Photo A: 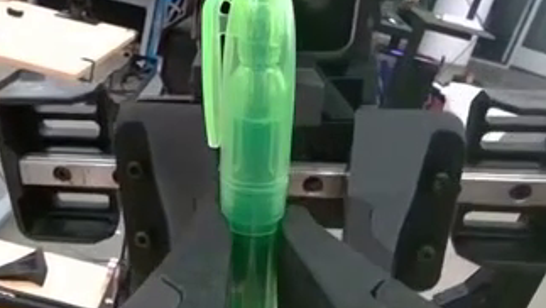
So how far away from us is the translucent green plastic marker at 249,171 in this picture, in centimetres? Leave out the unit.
9.4
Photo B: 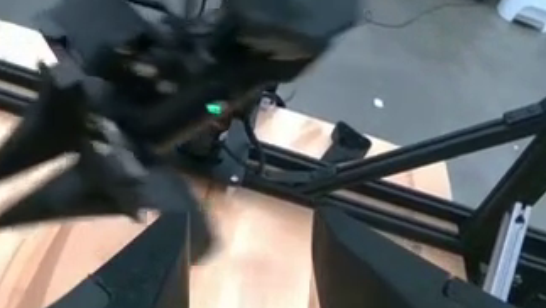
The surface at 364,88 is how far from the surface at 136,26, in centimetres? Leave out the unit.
254.6
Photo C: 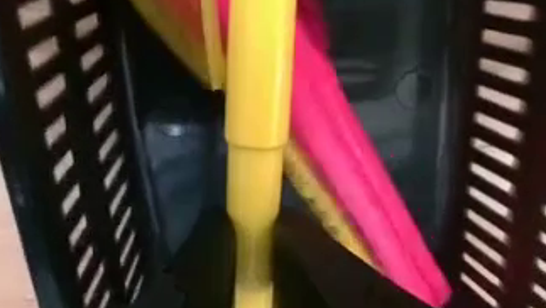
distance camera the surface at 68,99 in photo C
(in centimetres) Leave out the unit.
10.4
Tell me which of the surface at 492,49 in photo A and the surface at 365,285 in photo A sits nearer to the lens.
surface at 365,285 in photo A
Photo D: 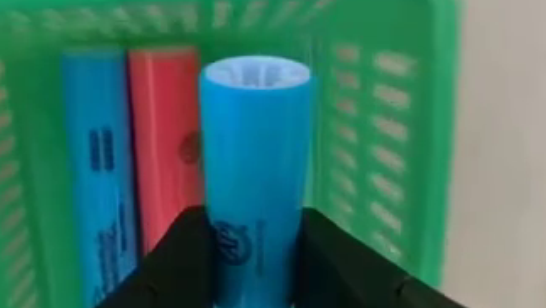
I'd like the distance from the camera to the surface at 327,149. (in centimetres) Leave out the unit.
16.1
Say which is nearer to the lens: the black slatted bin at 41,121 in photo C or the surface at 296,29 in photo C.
black slatted bin at 41,121 in photo C
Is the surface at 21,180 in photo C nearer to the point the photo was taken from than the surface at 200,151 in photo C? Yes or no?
Yes.
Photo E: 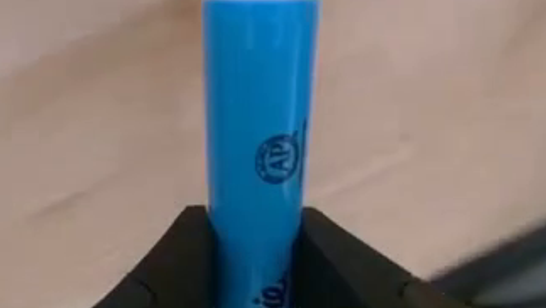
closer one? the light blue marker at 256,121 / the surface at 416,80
light blue marker at 256,121
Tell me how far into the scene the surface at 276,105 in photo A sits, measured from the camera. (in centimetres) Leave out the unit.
9.3
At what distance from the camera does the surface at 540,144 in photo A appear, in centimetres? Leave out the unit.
18.4
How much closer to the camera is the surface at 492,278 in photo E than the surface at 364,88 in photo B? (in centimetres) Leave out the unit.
247.3
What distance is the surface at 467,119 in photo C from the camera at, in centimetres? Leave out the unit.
14.7
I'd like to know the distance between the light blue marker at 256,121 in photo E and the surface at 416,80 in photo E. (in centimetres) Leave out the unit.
14.1
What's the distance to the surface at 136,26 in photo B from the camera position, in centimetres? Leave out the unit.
25.0
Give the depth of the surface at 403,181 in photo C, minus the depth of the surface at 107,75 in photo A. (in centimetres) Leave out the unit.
-192.4
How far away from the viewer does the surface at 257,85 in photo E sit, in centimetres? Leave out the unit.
8.9
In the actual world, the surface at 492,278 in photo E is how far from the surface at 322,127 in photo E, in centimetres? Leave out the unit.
11.3
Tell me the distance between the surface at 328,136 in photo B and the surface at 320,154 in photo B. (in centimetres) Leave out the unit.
5.2
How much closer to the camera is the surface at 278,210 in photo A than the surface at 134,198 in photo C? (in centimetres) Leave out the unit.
3.8
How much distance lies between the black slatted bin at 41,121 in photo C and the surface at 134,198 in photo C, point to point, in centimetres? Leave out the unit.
4.7
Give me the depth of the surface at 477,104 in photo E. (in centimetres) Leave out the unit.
22.9
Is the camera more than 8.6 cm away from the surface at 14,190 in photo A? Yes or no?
Yes.
